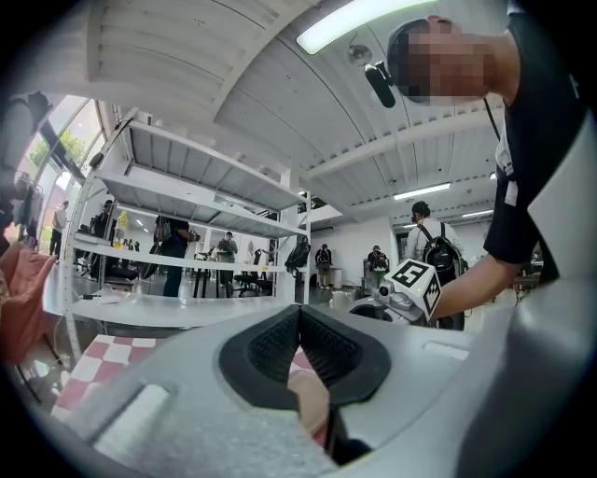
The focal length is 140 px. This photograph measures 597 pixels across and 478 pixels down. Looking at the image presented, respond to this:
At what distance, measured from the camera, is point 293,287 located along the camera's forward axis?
2099 mm

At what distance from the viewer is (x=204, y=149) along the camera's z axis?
3.011 ft

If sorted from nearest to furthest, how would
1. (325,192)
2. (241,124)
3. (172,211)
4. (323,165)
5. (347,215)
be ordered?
(172,211) < (241,124) < (323,165) < (325,192) < (347,215)

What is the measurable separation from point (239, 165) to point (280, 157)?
1.426 m

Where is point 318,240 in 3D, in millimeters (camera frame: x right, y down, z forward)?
(866, 141, 5963)

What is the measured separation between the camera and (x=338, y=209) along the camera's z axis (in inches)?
161.22

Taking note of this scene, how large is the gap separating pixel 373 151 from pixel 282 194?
1668 mm

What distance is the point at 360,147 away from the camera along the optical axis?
204.5 cm

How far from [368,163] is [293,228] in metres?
2.190

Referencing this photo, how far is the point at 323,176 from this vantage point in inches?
119.17

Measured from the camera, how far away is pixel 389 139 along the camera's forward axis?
169.9 cm

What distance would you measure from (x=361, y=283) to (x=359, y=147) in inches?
169.75

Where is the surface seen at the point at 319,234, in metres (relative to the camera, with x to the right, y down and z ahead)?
(0.909, -0.100, 5.987)

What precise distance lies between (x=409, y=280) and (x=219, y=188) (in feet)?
6.258

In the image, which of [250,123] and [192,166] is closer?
[192,166]

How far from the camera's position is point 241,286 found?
3534 millimetres

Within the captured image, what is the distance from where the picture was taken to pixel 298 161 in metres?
2.615

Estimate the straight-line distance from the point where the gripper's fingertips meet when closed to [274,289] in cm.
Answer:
205.6

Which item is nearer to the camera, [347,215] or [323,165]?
[323,165]

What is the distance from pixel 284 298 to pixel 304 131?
8.531 feet

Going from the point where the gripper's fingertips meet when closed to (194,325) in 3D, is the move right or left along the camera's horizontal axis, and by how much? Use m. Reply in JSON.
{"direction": "left", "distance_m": 0.713}

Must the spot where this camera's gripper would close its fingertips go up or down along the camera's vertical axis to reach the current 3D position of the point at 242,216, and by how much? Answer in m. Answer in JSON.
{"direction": "up", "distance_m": 0.231}

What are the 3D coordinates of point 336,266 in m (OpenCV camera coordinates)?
(1.500, 1.167, 5.387)

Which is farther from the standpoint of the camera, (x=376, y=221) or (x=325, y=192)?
(x=376, y=221)

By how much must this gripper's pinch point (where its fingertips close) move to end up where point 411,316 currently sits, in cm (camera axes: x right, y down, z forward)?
(16.6, 6.8, 5.4)

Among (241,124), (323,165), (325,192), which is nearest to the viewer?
(241,124)

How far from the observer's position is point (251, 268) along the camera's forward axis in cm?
112.4
